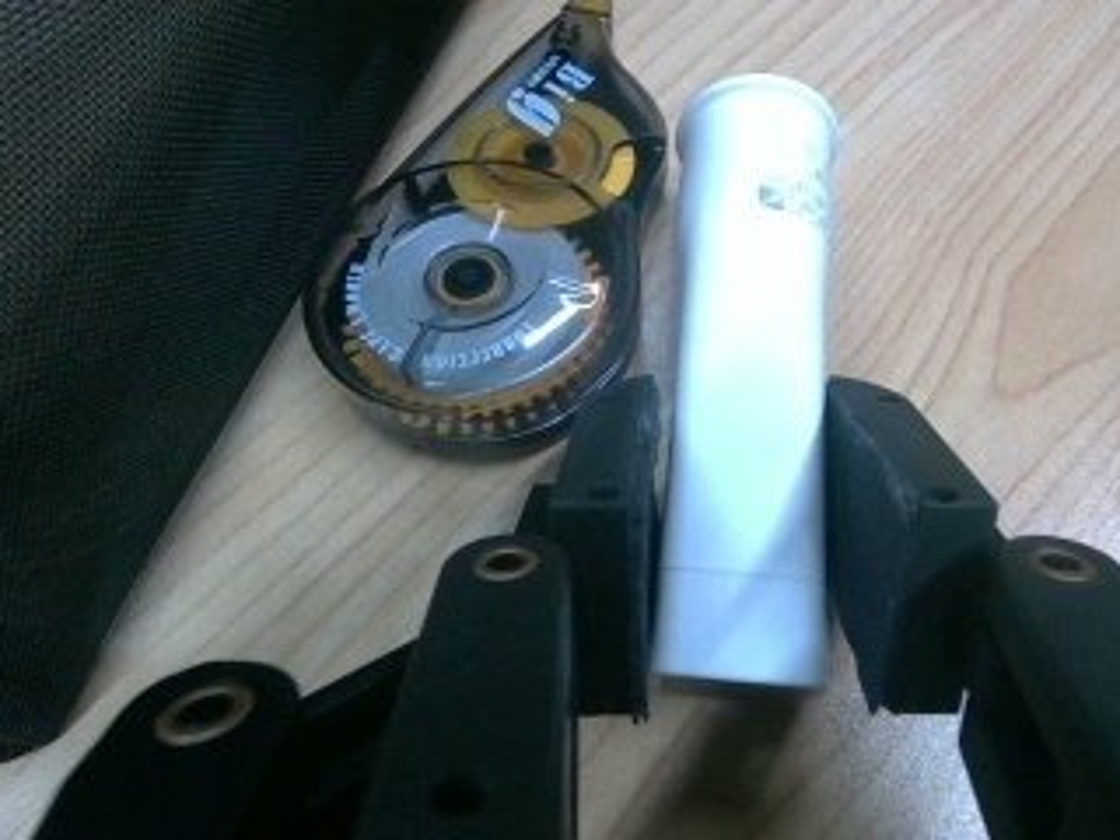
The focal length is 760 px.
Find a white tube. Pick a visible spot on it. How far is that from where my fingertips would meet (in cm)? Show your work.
Where the fingertips would meet: pixel (737, 464), depth ≈ 11.2 cm
White tube: pixel (743, 369), depth ≈ 8.8 cm
Forward = object depth − fingertip depth = 8.8 − 11.2 = -2.4 cm
Right of the fingertips ≈ -0.2 cm
Down from the fingertips ≈ -1.3 cm
Straight-line distance = √(forward² + right² + down²) = √((-2.4)² + (-0.2)² + (-1.3)²) = 2.7 cm
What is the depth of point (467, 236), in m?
0.114
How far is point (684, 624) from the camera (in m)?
0.082
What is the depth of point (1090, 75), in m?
0.155
